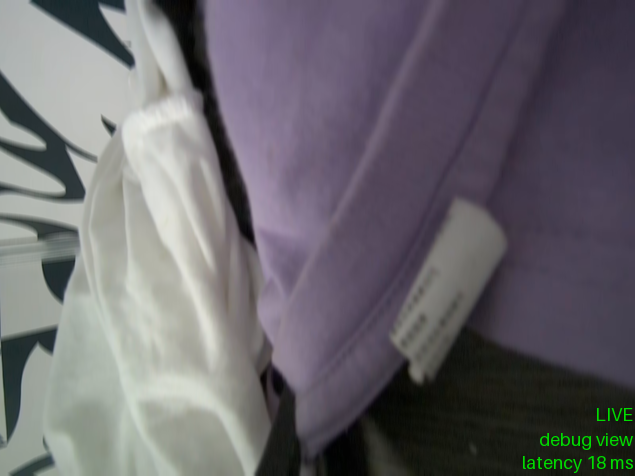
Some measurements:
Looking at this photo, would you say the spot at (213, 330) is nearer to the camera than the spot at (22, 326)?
Yes.
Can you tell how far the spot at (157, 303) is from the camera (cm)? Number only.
9.9
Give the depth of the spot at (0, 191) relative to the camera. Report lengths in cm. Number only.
36.9
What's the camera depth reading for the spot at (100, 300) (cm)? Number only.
11.4
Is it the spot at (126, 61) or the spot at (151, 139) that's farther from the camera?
spot at (126, 61)
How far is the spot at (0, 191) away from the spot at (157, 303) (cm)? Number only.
49.0
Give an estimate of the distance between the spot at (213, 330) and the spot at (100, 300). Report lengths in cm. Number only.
6.6
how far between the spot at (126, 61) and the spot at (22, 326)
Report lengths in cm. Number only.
52.8
